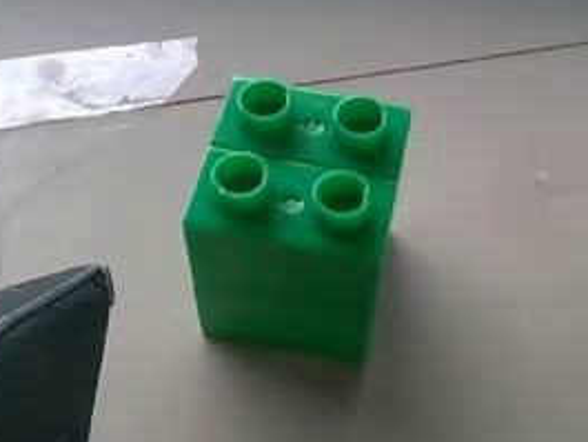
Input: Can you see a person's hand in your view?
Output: No, there is no hand in view.
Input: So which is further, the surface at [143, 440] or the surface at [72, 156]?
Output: The surface at [72, 156]
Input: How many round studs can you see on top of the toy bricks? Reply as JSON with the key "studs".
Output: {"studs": 4}
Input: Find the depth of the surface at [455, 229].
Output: Approx. 16.7 cm
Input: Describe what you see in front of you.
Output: A stack of green toy building bricks stands on a plain greyish-beige surface. A strip of pale, shiny tape-like material lies at the upper left, and a thin dark reddish line runs across the surface behind the bricks. A dark, angular object pokes in from the lower left edge.
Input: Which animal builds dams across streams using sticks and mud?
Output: The beaver
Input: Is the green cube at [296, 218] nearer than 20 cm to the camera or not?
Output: Yep
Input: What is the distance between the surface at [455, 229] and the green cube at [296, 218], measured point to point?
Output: Approx. 5.2 cm
